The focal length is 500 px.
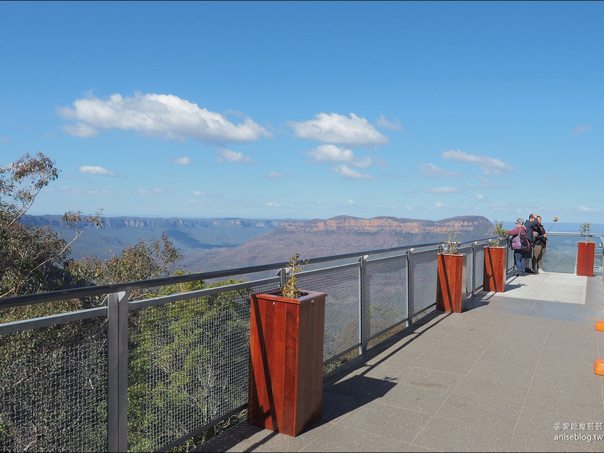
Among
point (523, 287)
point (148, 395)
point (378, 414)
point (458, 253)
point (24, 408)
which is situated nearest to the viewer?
point (24, 408)

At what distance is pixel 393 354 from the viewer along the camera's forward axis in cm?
598

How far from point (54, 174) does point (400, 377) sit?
2663cm

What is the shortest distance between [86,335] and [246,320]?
1450 millimetres

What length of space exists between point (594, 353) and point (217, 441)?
16.5 ft

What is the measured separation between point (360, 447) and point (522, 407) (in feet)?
5.69

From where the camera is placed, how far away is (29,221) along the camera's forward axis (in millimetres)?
26213

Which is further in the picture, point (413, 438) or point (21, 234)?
point (21, 234)

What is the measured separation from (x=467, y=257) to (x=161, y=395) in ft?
26.3

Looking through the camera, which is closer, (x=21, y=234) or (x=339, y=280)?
(x=339, y=280)

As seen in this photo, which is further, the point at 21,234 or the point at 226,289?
the point at 21,234

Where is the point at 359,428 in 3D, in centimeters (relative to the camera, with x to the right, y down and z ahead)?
(45, 157, 386)

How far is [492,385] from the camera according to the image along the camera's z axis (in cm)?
492

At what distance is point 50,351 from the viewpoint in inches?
105

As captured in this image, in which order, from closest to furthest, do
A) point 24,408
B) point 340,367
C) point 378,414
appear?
point 24,408 < point 378,414 < point 340,367

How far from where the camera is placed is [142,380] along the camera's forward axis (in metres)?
3.24

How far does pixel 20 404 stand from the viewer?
254 cm

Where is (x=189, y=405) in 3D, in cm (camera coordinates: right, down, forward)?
(-82, 129, 360)

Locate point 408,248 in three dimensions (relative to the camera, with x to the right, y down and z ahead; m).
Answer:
(1.58, 0.33, 7.40)

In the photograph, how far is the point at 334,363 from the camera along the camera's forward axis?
5.97 meters

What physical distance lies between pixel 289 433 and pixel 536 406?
7.46 ft

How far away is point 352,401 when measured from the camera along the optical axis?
444cm

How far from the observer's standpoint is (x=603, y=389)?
488 centimetres
